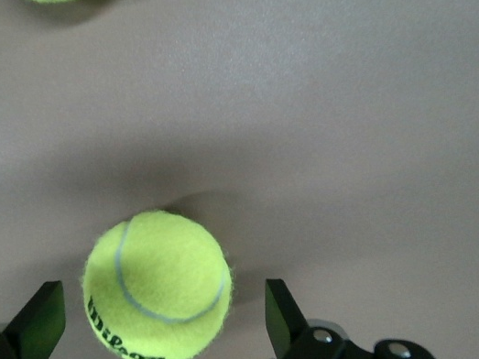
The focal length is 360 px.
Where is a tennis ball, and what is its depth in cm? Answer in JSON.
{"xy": [158, 285], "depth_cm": 14.1}
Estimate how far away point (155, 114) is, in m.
0.18
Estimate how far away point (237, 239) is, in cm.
19.2
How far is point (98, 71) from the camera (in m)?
0.18
